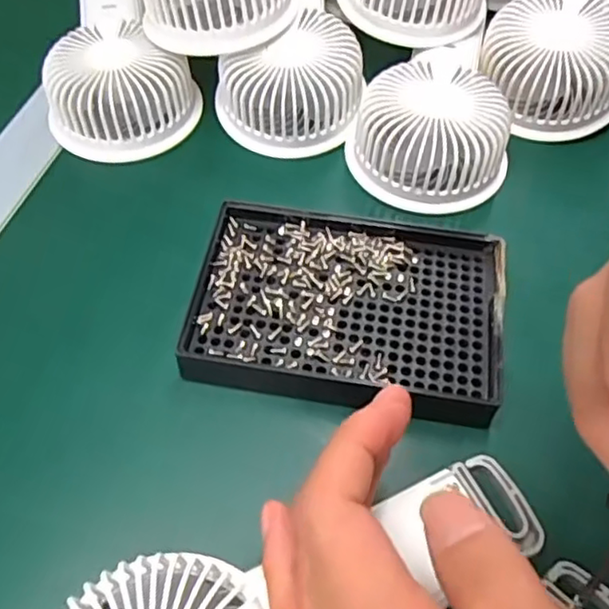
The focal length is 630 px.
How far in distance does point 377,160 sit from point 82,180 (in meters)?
0.163

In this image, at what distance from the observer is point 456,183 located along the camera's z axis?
0.331 m

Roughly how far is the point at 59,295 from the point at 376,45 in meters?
0.229

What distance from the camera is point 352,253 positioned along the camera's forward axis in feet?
1.004

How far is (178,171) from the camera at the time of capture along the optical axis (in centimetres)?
34.8

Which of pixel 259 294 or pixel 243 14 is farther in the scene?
pixel 243 14

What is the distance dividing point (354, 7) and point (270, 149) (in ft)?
0.322

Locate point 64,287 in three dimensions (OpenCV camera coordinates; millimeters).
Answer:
(-126, -9, 329)

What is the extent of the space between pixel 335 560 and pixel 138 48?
30.4cm

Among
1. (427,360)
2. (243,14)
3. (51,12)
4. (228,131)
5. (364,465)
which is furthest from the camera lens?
(51,12)

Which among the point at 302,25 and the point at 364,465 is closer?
the point at 364,465

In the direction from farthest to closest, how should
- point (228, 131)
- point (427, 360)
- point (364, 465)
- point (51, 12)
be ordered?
point (51, 12)
point (228, 131)
point (427, 360)
point (364, 465)

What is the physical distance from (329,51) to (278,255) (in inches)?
5.09

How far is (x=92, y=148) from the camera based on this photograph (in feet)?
1.163

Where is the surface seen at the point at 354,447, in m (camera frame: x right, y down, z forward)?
(0.014, 0.039, 0.172)

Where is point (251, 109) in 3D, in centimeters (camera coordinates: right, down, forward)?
(-2.9, -10.8, 34.6)

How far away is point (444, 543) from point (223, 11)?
0.283 metres

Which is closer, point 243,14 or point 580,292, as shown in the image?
point 580,292

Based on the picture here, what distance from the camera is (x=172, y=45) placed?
0.339m

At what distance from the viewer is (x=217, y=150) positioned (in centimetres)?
36.1

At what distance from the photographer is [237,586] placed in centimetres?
21.4

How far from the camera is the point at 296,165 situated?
358mm

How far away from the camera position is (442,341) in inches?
11.17
